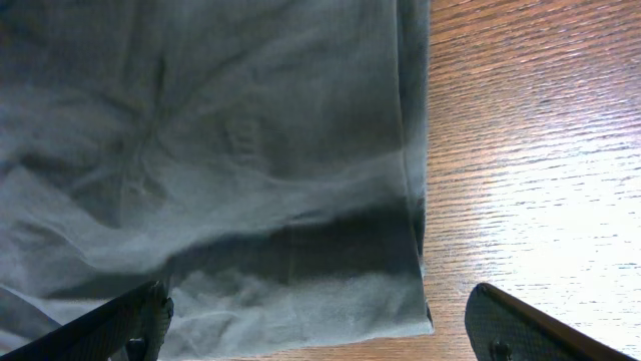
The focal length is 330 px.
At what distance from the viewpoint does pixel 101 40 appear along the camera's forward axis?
0.124 meters

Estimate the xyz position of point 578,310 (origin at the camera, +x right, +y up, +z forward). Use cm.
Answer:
(10.1, -5.1, 12.5)

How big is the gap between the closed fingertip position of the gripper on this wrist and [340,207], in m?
0.044

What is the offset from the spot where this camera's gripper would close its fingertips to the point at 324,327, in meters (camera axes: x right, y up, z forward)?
(0.003, -0.032, 0.051)

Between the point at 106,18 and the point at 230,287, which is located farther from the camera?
the point at 230,287

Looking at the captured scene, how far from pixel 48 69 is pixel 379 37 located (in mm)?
135

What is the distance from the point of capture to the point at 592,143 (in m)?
0.104

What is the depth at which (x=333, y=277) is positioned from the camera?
5.42 inches

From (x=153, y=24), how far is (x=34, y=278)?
0.158 metres

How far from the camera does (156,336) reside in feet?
0.290

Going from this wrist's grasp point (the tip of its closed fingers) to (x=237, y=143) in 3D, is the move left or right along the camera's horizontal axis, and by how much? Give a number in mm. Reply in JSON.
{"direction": "left", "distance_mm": 31}

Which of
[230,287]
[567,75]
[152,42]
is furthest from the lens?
[230,287]

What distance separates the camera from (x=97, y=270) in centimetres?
16.9

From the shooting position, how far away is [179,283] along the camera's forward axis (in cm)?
15.8

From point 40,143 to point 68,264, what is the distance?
0.066m

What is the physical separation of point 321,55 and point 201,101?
0.050m

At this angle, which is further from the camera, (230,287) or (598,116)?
(230,287)

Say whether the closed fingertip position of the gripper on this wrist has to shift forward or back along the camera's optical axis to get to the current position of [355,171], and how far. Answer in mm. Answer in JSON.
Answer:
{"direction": "forward", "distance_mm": 27}

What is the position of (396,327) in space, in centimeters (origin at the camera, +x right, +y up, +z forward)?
(3.4, -6.4, 14.0)

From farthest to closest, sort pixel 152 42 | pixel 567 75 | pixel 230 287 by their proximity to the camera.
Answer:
pixel 230 287
pixel 152 42
pixel 567 75

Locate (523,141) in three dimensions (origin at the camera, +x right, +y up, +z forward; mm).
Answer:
(69, 13, 108)

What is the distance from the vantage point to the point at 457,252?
127mm

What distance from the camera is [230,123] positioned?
0.127 meters

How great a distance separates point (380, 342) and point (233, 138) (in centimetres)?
11.3

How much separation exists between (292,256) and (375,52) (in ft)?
0.289

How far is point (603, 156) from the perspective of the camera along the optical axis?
0.344 feet

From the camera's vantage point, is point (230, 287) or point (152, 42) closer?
point (152, 42)
